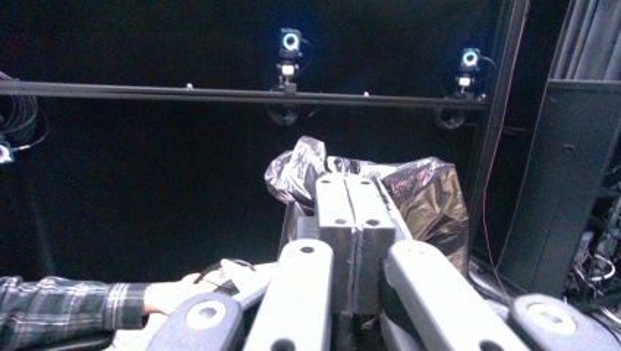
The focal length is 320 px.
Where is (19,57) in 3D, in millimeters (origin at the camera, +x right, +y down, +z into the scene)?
(-901, -366, 984)

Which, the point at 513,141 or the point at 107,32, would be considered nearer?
the point at 107,32

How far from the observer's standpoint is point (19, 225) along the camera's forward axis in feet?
3.744

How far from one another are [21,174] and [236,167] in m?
0.730

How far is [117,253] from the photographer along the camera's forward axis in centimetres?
127.1

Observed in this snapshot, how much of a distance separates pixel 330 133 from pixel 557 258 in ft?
3.967

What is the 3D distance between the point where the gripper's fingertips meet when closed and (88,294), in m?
0.543

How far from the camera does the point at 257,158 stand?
51.40 inches

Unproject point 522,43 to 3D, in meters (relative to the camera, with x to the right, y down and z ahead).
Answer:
(0.974, -0.609, 1.451)

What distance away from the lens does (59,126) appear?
1.079 meters

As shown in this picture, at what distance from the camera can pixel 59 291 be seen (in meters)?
0.477

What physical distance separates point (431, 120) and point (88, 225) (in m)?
1.515

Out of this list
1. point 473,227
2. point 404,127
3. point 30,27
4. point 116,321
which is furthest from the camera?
point 473,227

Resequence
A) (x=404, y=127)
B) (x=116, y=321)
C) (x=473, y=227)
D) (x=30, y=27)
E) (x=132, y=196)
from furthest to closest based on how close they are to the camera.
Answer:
(x=473, y=227)
(x=404, y=127)
(x=132, y=196)
(x=30, y=27)
(x=116, y=321)

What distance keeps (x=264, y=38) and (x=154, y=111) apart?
47.7 centimetres

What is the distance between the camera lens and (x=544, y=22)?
1.371 meters

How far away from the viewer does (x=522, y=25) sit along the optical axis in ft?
4.501

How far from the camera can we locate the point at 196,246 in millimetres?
1355

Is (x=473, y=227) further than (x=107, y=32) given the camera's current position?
Yes

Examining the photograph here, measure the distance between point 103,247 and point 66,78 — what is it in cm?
64.4

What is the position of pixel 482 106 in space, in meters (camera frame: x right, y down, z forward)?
(0.809, -0.326, 1.486)

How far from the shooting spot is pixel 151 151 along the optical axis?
1.183 meters

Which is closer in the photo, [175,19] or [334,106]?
[175,19]

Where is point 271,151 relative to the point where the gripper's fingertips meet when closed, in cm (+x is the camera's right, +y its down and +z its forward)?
(-16.6, -10.5, 120.0)

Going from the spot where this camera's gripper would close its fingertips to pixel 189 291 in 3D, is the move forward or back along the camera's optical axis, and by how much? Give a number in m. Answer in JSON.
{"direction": "forward", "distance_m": 0.396}

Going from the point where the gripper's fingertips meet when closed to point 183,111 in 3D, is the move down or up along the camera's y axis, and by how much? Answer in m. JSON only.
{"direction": "up", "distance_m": 0.240}

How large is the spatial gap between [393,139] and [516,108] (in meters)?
0.618
